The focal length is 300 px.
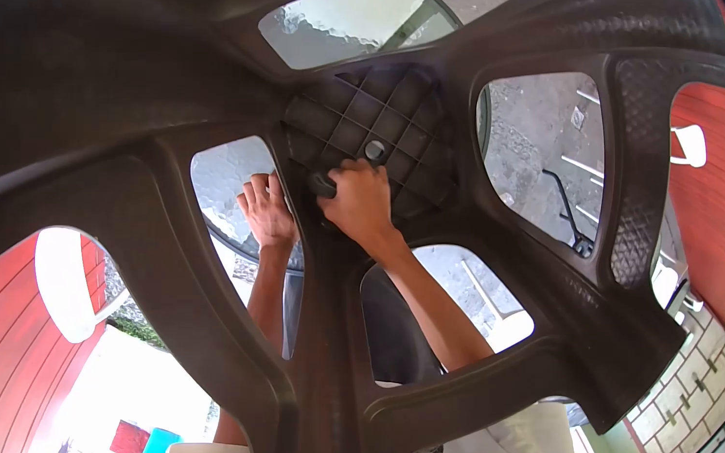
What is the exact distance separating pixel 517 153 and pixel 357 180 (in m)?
1.25

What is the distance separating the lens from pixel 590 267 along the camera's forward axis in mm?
257

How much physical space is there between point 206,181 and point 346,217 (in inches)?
10.39

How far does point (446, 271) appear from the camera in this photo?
4.943ft

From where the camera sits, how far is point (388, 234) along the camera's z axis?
0.39 meters

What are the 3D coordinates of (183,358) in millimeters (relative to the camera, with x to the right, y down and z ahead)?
(-104, 77, 140)

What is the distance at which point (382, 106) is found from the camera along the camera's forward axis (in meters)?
0.46

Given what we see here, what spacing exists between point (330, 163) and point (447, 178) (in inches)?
8.18

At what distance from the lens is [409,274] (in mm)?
376

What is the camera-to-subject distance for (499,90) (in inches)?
46.28

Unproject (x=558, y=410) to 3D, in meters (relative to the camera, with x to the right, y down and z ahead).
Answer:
(0.264, 0.230, 0.269)

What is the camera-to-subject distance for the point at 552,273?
1.002 ft

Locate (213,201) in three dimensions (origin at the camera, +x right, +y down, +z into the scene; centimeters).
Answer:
(-25.8, -4.6, 47.6)

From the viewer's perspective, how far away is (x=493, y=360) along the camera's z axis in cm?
27.2

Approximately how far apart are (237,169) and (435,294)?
1.187 ft

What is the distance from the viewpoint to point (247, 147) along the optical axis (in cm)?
44.9
